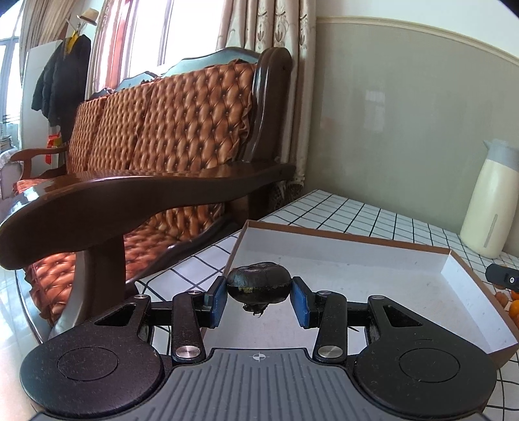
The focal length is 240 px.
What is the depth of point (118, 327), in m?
0.065
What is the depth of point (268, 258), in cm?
31.7
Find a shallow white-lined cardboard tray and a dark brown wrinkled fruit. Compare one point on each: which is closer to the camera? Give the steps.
Shallow white-lined cardboard tray: pixel (431, 281), depth ≈ 28.8 cm
Dark brown wrinkled fruit: pixel (258, 285), depth ≈ 13.1 cm
Compare the depths: 13.1 < 28.8
Answer: dark brown wrinkled fruit
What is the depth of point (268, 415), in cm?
3.9
